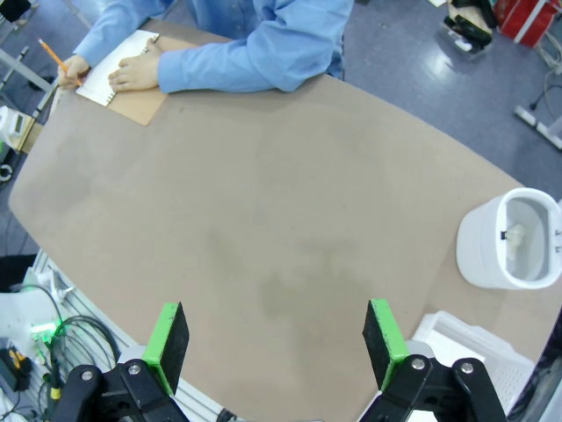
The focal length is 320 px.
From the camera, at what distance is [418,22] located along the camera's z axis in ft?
5.088

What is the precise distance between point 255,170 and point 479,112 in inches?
58.49

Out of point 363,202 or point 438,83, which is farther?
point 438,83

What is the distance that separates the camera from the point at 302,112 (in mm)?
542

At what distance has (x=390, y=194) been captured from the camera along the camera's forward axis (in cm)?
49.8

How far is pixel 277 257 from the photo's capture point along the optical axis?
1.650 feet

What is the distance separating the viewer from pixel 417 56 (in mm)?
1509

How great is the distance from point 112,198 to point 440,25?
6.510 ft

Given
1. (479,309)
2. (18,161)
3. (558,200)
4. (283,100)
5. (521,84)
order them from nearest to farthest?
1. (479,309)
2. (283,100)
3. (558,200)
4. (521,84)
5. (18,161)

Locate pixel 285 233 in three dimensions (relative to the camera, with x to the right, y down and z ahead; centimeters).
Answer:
(0.6, 2.4, 50.8)

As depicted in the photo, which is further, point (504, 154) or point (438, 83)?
point (438, 83)

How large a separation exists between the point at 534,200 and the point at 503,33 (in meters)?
1.958

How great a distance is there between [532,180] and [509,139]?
255 mm

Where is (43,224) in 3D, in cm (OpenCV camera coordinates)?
(-53.9, 1.4, 57.7)

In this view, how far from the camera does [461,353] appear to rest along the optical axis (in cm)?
43.4

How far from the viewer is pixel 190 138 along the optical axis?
560mm

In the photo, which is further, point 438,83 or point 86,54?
point 438,83

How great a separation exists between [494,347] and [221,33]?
81.7cm

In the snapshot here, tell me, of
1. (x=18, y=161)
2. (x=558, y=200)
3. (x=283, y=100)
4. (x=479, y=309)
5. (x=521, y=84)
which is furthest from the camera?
(x=18, y=161)

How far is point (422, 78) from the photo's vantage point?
1.482 meters

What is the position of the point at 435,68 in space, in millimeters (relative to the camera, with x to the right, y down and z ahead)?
(851, -829, 1485)

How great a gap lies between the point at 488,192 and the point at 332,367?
15.66 inches

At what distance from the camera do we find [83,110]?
61.6 centimetres
